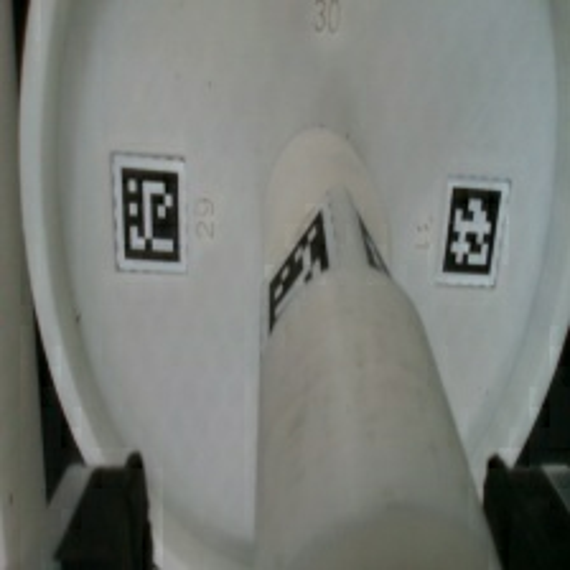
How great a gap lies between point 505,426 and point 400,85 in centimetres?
9.5

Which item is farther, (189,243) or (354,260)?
(189,243)

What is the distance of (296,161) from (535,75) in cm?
8.9

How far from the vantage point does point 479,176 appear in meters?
0.155

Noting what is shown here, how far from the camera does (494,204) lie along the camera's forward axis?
0.516 ft

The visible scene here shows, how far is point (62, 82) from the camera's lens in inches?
5.37

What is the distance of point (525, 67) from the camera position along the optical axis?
147 millimetres

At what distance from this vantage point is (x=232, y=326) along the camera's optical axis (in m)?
0.161

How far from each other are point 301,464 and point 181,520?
0.128m

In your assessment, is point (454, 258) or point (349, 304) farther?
point (454, 258)

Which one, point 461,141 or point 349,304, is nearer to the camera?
point 349,304

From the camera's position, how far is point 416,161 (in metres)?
0.152

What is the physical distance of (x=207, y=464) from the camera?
0.567 ft

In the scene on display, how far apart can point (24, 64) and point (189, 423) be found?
9.3 cm

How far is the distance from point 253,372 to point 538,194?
11.9 centimetres

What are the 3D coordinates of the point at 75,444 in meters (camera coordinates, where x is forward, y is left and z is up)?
(0.170, 0.090, -0.039)

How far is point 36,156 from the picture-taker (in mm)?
135

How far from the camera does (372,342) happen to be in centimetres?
7.6

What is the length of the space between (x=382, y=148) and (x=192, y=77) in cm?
7.1

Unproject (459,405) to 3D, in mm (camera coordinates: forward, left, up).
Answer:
(175, -74, -31)

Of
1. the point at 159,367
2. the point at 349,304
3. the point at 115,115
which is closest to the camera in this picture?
the point at 349,304

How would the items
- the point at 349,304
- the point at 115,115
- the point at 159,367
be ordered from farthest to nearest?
the point at 159,367 > the point at 115,115 > the point at 349,304

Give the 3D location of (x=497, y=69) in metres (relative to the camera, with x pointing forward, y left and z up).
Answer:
(0.147, -0.076, 0.043)
